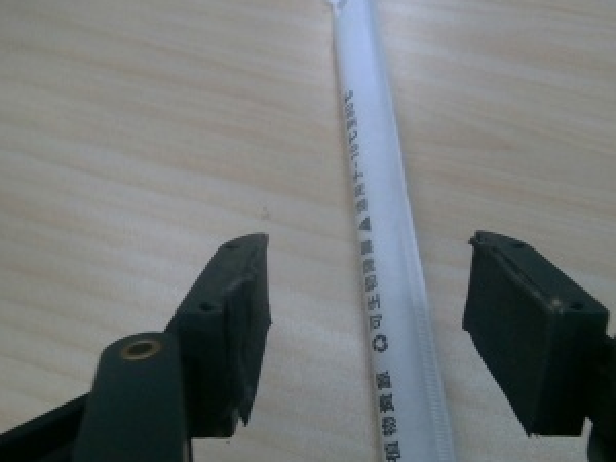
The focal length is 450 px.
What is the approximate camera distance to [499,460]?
11.6 centimetres

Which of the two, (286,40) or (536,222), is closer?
(536,222)

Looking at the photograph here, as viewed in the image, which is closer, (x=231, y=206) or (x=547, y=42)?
(x=231, y=206)

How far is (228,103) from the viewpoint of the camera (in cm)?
17.2

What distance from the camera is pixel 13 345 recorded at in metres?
0.134

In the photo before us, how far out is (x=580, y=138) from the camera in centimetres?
16.2

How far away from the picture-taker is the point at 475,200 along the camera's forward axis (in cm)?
15.1

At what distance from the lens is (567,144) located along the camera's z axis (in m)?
0.160

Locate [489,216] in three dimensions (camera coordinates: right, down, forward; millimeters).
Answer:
(62, -5, 148)

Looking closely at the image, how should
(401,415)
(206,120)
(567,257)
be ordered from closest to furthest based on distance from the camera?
1. (401,415)
2. (567,257)
3. (206,120)

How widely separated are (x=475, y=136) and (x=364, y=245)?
0.217 feet

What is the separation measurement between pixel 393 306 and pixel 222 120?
0.313 feet

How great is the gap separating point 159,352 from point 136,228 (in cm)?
9.4

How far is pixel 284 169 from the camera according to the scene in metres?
0.159

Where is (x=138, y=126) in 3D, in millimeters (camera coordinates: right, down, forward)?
(-63, -39, 168)

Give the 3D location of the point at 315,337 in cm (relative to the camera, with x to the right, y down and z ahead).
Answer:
(0.2, 3.2, 13.2)

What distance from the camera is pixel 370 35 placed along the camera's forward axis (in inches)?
6.98

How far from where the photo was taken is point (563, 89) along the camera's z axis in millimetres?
172

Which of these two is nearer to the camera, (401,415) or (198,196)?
(401,415)

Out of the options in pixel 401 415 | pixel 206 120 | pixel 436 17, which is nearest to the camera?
pixel 401 415

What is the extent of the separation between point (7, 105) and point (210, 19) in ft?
0.284

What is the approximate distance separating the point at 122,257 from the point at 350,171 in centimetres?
8.0

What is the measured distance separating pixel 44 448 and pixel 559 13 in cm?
23.3
